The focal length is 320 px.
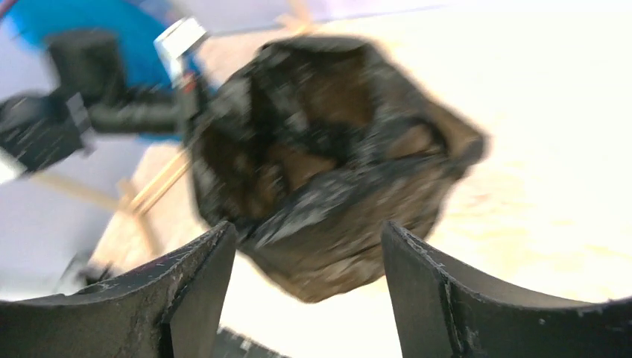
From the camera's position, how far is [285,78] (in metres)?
0.349

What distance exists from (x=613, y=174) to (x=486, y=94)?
211 millimetres

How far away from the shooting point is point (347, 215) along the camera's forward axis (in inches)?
9.02

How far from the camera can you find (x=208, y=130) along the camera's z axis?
0.337m

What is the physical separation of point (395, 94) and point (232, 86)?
18.6 cm

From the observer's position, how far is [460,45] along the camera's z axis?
60.1 cm

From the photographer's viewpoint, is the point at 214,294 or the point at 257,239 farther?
the point at 257,239

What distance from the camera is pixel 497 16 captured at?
23.43 inches

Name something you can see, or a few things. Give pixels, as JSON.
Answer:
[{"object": "bag", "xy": [328, 165]}]

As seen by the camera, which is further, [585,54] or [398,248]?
[585,54]

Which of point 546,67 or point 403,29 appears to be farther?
point 403,29

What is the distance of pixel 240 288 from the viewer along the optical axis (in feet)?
1.879

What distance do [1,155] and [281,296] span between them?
0.400 m

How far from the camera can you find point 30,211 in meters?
0.707

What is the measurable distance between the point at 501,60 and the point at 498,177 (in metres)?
0.225

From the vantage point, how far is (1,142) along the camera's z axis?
1.031ft

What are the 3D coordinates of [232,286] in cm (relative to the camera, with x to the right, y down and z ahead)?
(-15.2, 18.9, 58.1)

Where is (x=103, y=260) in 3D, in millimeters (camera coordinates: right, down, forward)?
(-502, 187, 751)
